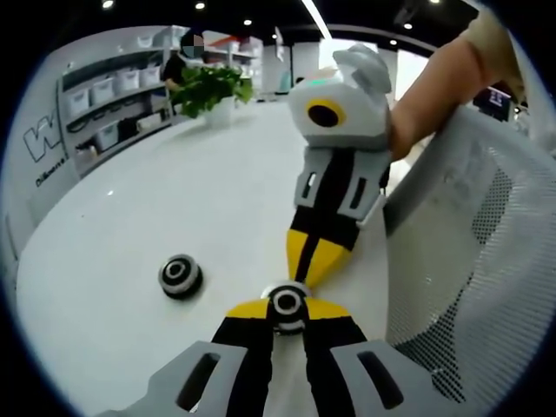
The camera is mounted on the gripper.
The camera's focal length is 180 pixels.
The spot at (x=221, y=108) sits 0.643 m from the camera.
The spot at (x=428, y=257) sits 1.024 m from the camera.
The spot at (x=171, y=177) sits 0.332 m from the camera.
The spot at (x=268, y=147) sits 0.428 m from the camera.
